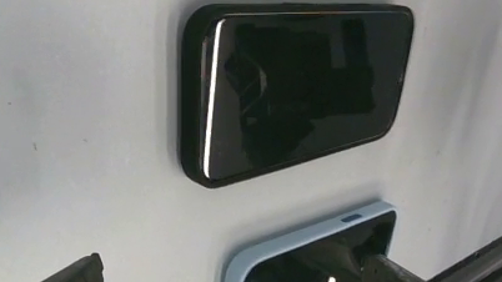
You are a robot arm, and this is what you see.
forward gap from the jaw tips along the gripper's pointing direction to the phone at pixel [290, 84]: 102 mm
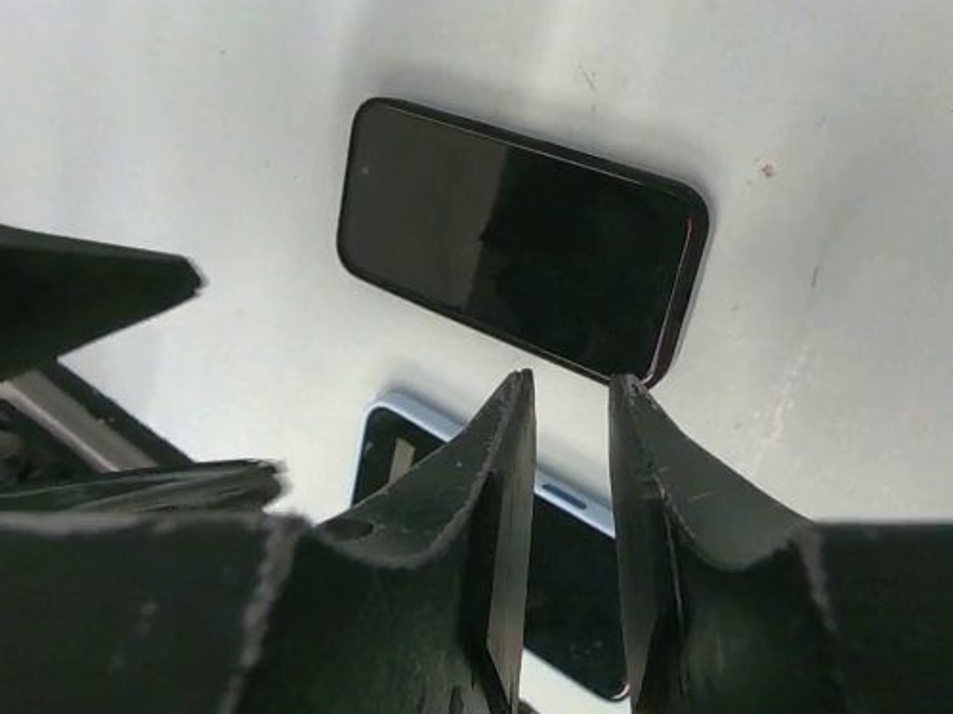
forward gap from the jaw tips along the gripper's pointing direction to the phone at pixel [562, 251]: 102 mm
